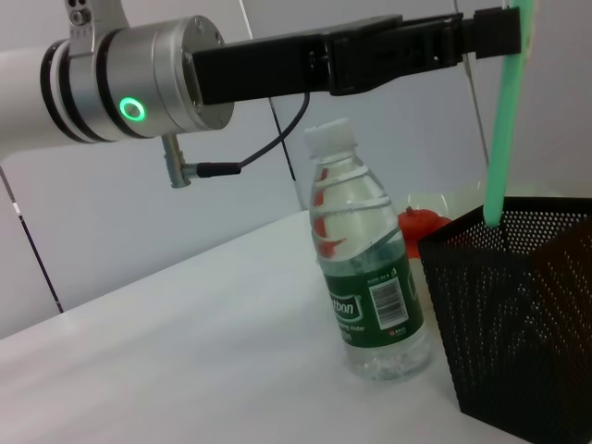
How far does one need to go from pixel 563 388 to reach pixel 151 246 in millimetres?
683

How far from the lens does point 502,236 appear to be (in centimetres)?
34.5

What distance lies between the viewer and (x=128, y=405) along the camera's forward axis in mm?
464

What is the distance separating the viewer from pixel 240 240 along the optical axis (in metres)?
0.878

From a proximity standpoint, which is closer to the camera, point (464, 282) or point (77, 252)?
point (464, 282)

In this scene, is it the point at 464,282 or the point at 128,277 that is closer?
the point at 464,282

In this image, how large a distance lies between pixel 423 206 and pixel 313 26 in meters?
0.311

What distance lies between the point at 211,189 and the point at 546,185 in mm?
505

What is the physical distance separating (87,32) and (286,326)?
1.052 ft

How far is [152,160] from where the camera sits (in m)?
0.837

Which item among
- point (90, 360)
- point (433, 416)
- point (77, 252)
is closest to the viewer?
point (433, 416)

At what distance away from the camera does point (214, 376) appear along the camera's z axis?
1.536 ft

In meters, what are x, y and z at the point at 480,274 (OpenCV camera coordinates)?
(0.087, 0.025, 0.275)

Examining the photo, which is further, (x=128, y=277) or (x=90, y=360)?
(x=128, y=277)

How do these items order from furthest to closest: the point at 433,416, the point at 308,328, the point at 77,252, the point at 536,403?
the point at 77,252 → the point at 308,328 → the point at 433,416 → the point at 536,403

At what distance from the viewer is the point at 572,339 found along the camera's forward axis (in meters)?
0.269

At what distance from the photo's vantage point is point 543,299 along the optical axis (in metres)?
0.256

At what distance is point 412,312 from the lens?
0.378m

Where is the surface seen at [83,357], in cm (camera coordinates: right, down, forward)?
(-23.1, 14.2, 59.8)

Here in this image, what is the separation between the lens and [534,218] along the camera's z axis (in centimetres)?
32.5

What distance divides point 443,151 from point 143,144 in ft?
1.436

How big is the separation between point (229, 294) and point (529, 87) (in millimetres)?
385

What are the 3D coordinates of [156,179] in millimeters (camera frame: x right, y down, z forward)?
(-219, -65, 843)
